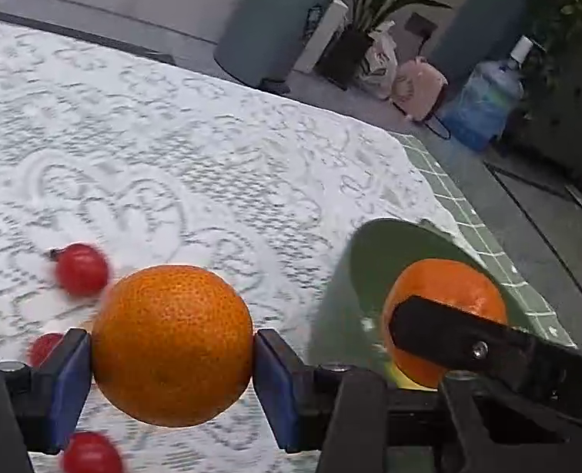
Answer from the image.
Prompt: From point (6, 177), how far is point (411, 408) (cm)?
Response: 32.9cm.

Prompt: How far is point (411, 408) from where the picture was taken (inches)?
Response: 3.9in.

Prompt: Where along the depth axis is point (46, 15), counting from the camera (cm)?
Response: 142.2cm.

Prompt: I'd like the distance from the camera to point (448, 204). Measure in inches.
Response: 28.9in.

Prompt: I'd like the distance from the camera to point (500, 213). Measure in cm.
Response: 219.5cm.

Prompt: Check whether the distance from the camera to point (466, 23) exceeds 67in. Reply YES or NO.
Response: YES.

